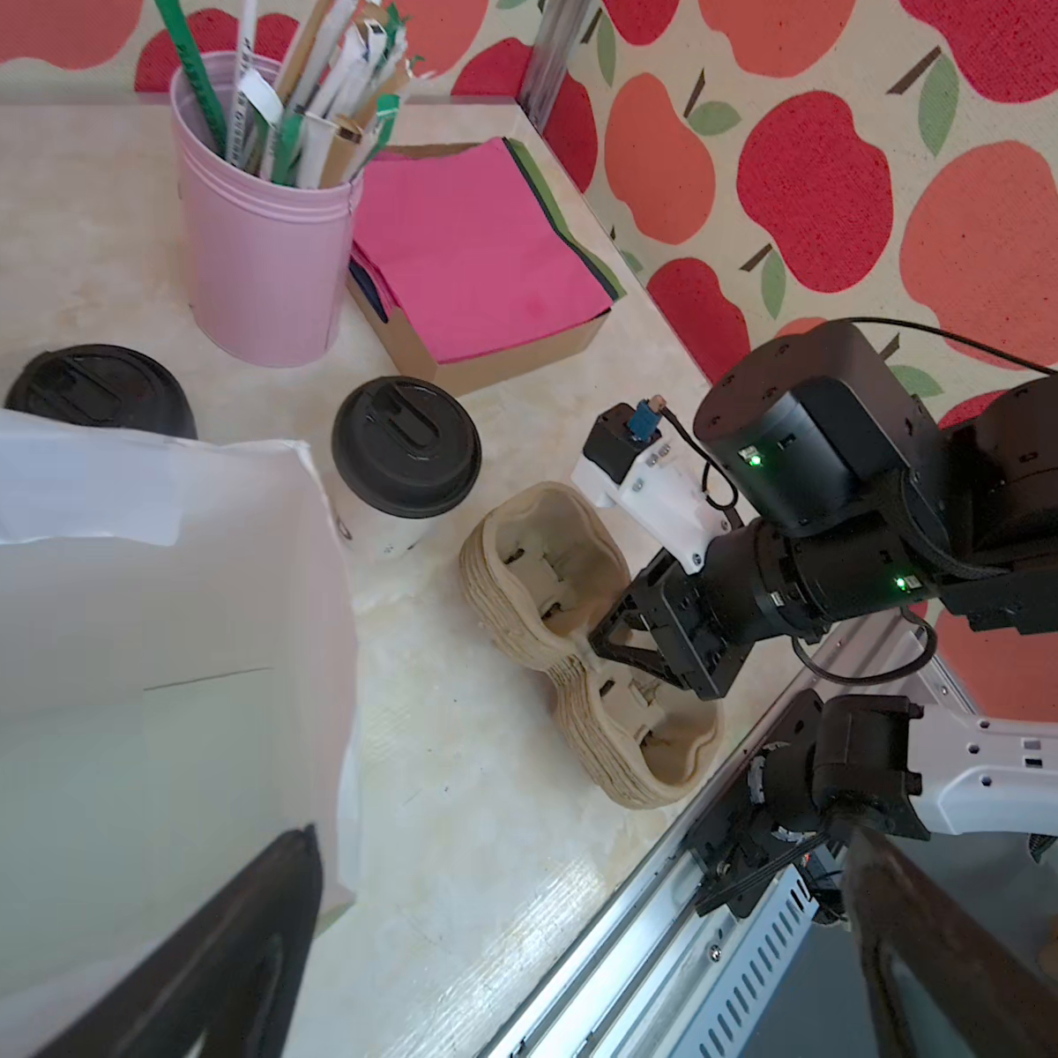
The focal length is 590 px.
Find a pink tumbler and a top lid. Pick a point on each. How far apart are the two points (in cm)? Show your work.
Pink tumbler: at (267, 233), depth ≈ 35.5 cm
Top lid: at (408, 443), depth ≈ 34.7 cm
Gap in the image plane ≈ 14.8 cm
Depth gap = 35.5 - 34.7 = 0.8 cm
Distance = √(gap in the image plane² + depth gap²) = √(14.8² + 0.8²) = 14.8 cm
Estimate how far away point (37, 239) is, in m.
0.413
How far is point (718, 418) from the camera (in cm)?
24.1
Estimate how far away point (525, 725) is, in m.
0.436
